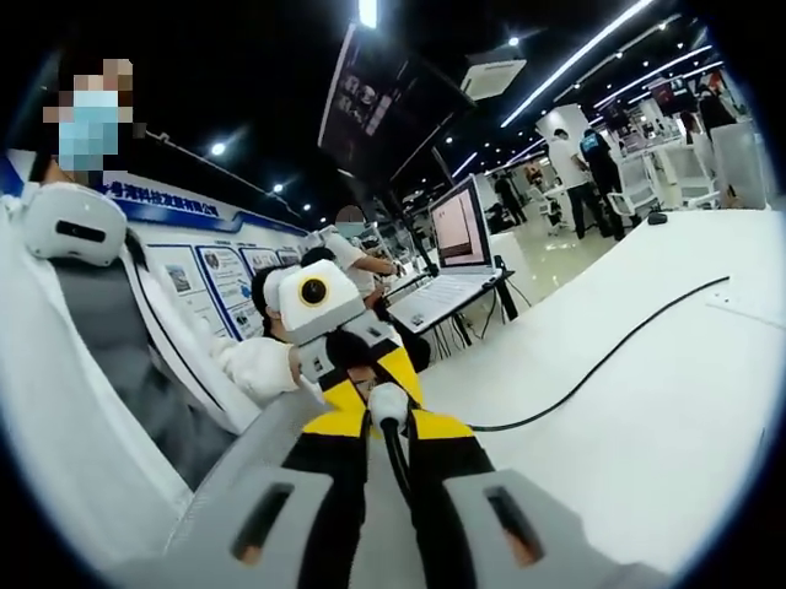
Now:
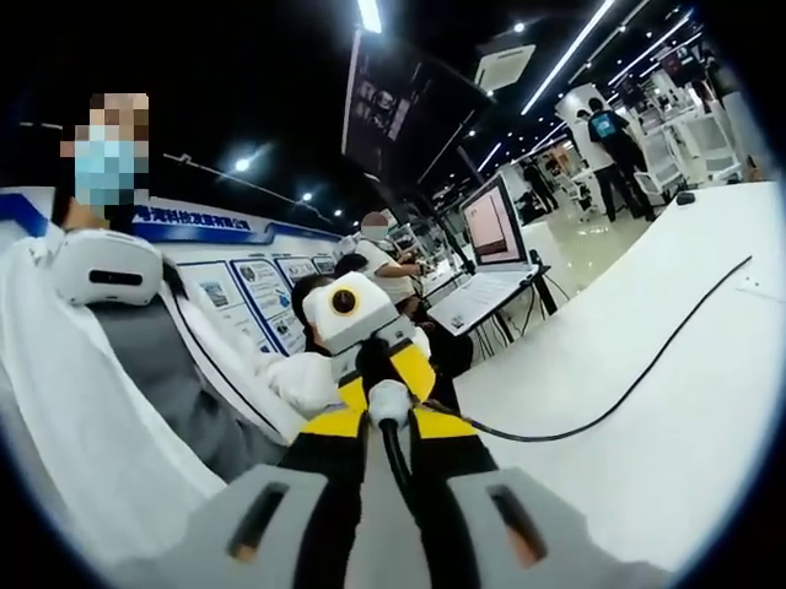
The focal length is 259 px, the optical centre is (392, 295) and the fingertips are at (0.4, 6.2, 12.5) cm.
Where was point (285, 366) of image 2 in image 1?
[239, 350]
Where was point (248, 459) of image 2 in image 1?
[196, 444]
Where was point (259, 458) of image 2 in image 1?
[212, 440]
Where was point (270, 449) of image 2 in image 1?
[220, 436]
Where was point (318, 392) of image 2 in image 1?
[272, 378]
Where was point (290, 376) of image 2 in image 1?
[244, 360]
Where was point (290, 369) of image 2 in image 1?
[244, 354]
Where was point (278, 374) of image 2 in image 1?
[232, 358]
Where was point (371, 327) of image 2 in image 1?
[339, 319]
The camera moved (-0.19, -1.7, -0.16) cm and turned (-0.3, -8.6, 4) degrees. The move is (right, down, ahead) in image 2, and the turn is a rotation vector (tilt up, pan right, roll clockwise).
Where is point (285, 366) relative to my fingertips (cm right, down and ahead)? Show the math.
Same point in image 1: (239, 350)
Lens distortion: too large to triangulate
Estimated depth ~ 34.0 cm
Right of the camera ~ -15.4 cm
Down from the camera ~ 10.2 cm
Offset = (right, down, depth) - fingertips = (-15.4, 10.2, 34.0) - (0.4, 6.2, 12.5) = (-15.8, 4.0, 21.5) cm
Between the fingers? no
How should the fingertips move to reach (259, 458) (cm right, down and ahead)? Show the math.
Same point in image 1: (212, 440)
Lens distortion: too large to triangulate
Estimated depth ~ 21.5 cm
Right of the camera ~ -14.6 cm
Down from the camera ~ 17.9 cm
Offset = (right, down, depth) - fingertips = (-14.6, 17.9, 21.5) - (0.4, 6.2, 12.5) = (-15.0, 11.7, 9.0) cm
Between the fingers? no
